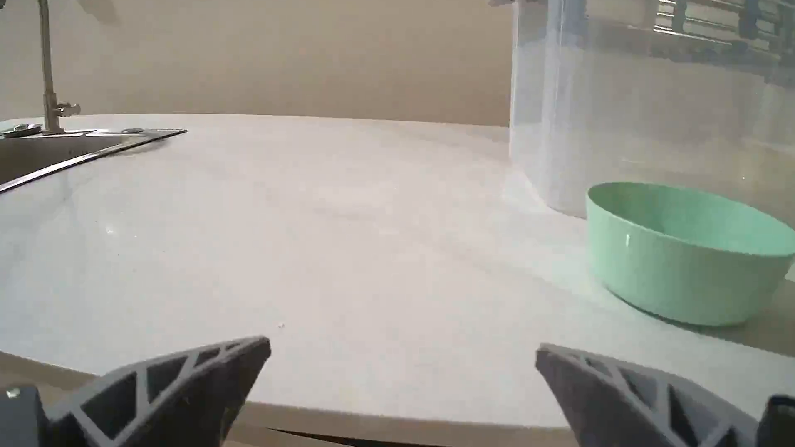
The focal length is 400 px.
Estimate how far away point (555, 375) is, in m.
0.104
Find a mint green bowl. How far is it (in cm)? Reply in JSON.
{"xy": [688, 255], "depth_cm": 16.6}
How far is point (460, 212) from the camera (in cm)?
33.6
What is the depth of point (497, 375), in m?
0.153
